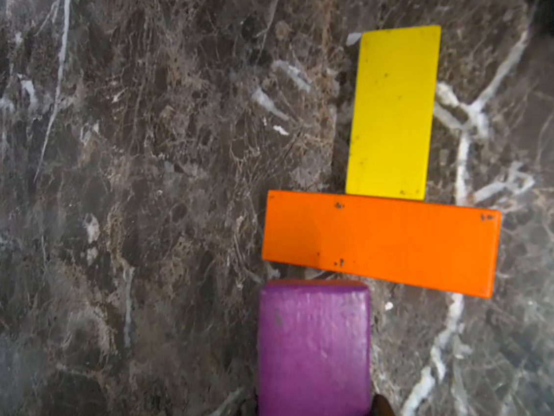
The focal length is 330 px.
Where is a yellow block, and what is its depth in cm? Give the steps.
Location: (393, 111)
Opposite edges: (353, 105), (432, 113)
Size in pixels = sqrt((432 - 353)^2 + (113 - 105)^2) = 79 px
Actual size: about 3.0 cm
Depth = focal length * actual size / size in pixels = 330 * 3.0 / 79 = 12.5 cm
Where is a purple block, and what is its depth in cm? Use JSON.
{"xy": [314, 346], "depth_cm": 8.7}
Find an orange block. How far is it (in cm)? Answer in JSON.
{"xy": [380, 241], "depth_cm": 12.6}
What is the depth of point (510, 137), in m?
0.125
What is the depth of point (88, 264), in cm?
19.9
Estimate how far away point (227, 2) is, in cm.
17.1
